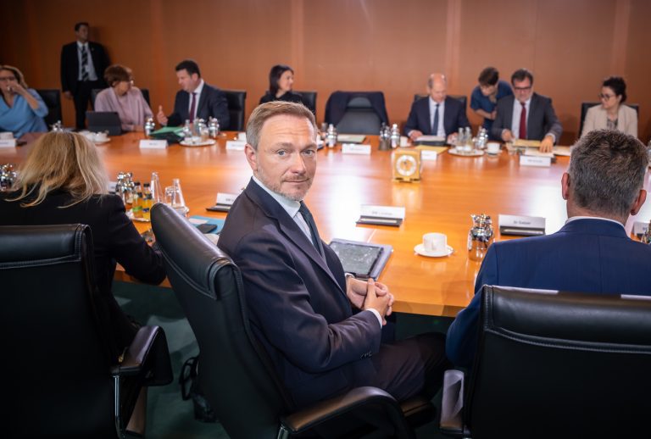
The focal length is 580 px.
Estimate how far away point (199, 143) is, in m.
4.61
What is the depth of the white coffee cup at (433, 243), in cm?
223.4
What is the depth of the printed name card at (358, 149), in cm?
428.5
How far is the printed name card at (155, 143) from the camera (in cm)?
446.1
